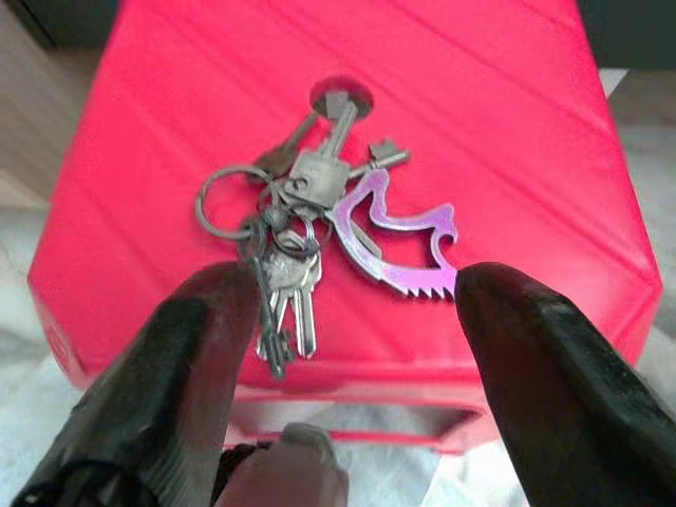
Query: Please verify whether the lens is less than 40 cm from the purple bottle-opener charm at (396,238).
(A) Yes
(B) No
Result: A
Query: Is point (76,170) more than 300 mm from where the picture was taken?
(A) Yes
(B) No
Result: B
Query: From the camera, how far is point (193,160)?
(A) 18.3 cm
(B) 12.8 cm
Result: A
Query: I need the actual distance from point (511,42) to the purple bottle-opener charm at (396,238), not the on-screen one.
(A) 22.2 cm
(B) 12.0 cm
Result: B
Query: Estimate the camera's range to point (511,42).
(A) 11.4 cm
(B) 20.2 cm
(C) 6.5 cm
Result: B
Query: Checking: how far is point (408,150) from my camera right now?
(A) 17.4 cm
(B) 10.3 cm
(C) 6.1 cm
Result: A
